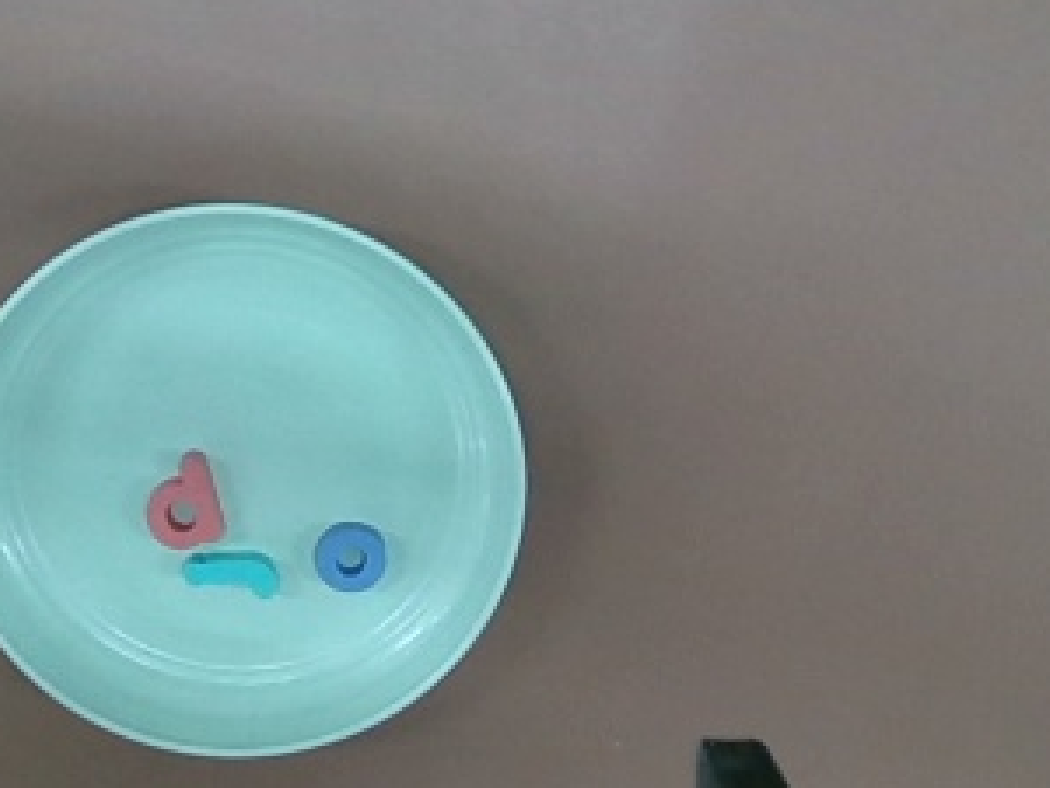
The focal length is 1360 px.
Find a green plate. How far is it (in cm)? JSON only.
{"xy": [253, 337], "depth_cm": 47.1}
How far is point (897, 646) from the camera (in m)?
0.50
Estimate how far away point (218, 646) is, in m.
0.49
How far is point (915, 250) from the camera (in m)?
0.48
